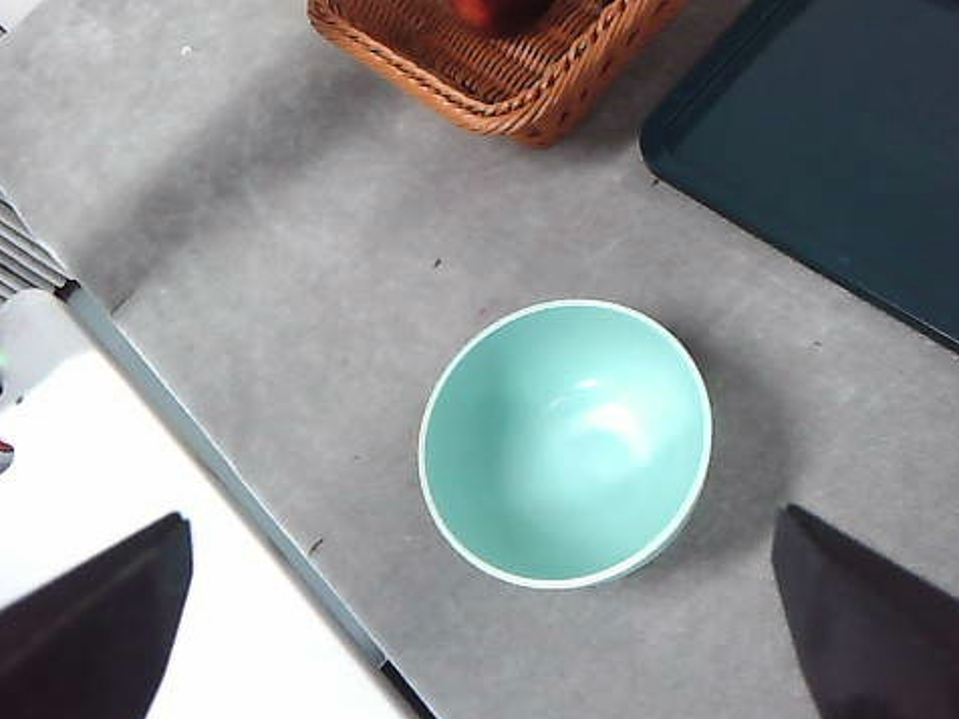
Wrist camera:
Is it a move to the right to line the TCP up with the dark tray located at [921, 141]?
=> Yes.
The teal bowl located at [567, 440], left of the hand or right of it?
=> Right.
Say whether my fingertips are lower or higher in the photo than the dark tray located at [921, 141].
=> Lower.
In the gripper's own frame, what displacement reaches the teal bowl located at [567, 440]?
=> Right: 1.5 inches / down: 5.0 inches / forward: 10.1 inches.
